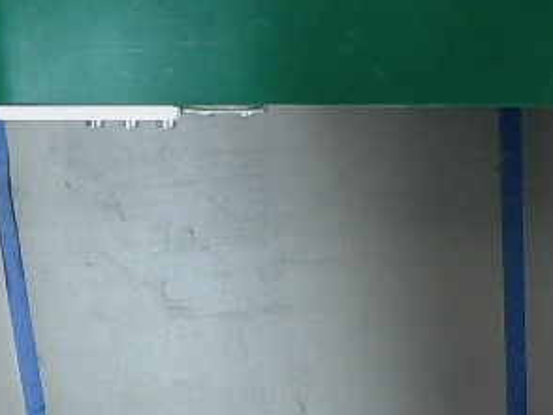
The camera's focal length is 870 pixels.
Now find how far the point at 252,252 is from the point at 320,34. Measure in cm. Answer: 13.2 centimetres.
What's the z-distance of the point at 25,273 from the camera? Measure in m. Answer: 0.425 metres.
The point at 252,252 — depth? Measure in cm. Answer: 42.2 centimetres.
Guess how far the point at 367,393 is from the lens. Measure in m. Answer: 0.438 metres.
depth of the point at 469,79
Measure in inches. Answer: 12.9 inches.
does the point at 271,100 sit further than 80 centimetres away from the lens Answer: No.
